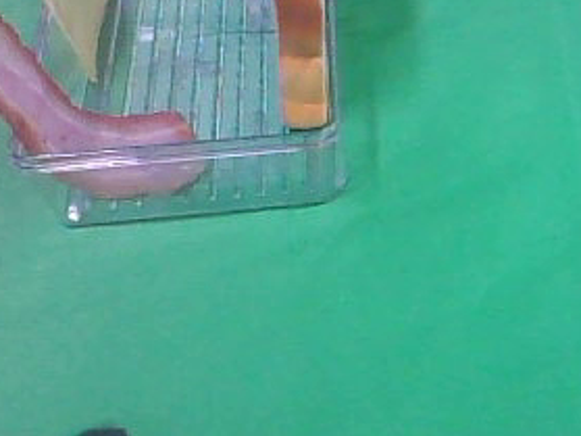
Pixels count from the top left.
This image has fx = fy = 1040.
The point at column 103, row 228 sits forty-seven centimetres from the camera.
The distance from the point at column 382, row 232 to the point at column 332, row 44 is nine centimetres.
The point at column 261, row 94 has a depth from the camera of fifty-one centimetres.
